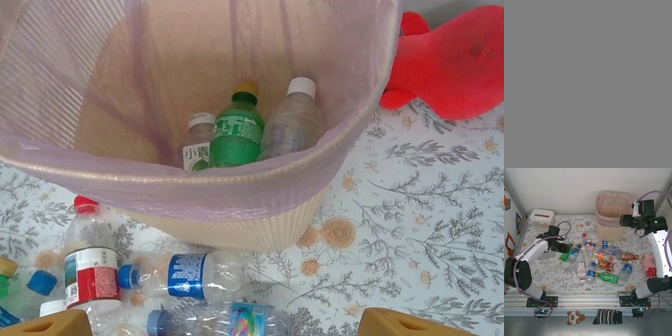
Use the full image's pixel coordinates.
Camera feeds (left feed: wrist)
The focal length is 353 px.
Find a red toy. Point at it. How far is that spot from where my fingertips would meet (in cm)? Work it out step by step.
Where the fingertips would meet: at (225, 326), depth ~ 9.4 cm
Red toy: at (463, 61), depth ~ 38.8 cm
Forward = object depth - fingertip depth = 38.8 - 9.4 = 29.4 cm
Right of the fingertips ~ 26.8 cm
Down from the fingertips ~ -18.7 cm
Distance = sqrt(forward**2 + right**2 + down**2) = sqrt(29.4**2 + 26.8**2 + (-18.7)**2) = 44.0 cm
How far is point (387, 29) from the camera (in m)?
0.17
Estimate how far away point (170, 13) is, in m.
0.36
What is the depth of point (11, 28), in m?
0.24
